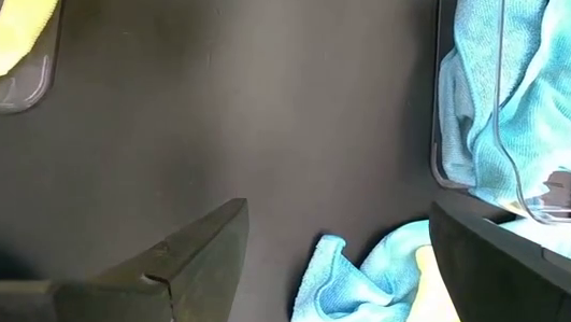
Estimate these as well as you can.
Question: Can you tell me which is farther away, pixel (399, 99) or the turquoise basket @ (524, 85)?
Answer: pixel (399, 99)

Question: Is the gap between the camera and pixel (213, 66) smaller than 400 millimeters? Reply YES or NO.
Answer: YES

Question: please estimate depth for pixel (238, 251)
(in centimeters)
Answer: about 9.3 centimeters

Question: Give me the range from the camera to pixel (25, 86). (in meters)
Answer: about 0.242 meters

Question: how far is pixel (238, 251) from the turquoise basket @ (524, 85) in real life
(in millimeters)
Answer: about 270 millimeters

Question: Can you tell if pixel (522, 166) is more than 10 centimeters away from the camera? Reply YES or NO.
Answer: YES

